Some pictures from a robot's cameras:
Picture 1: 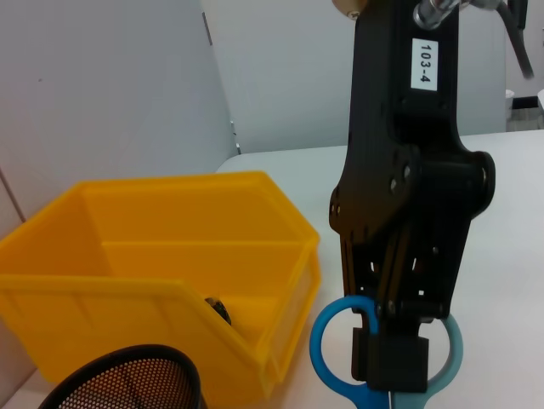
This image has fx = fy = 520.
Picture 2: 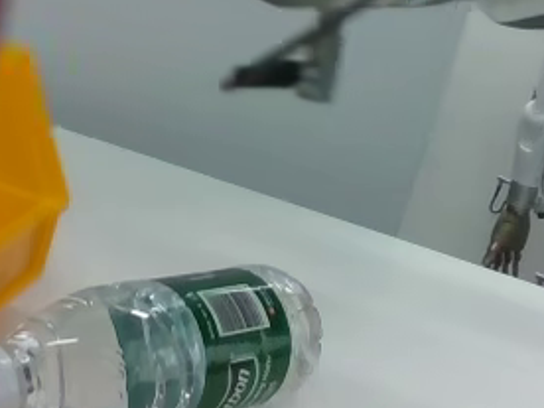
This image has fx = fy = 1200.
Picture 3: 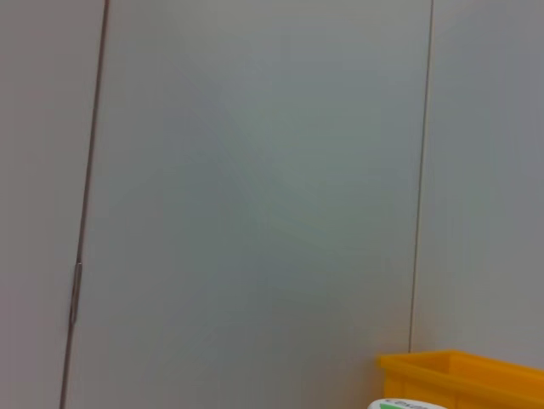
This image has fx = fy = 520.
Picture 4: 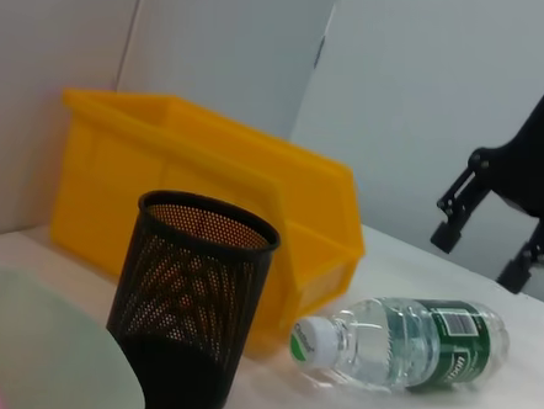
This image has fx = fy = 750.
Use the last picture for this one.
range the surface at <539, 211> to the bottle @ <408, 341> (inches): 4.8
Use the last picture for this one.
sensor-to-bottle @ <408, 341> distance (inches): 19.8
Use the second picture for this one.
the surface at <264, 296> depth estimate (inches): 20.1
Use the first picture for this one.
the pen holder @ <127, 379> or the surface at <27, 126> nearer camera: pen holder @ <127, 379>
